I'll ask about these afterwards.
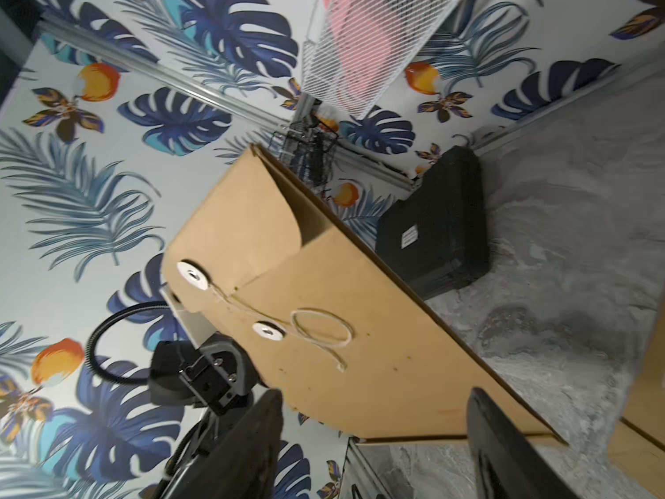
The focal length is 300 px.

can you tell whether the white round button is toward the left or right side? left
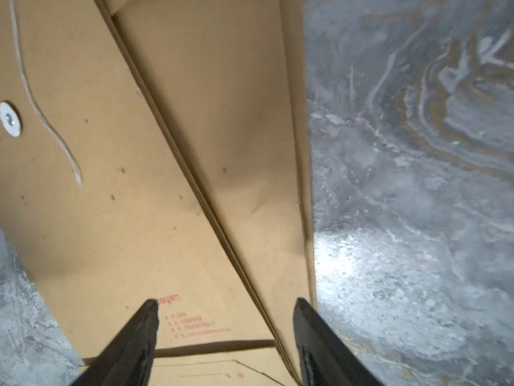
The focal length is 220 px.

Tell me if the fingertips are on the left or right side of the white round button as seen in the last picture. right
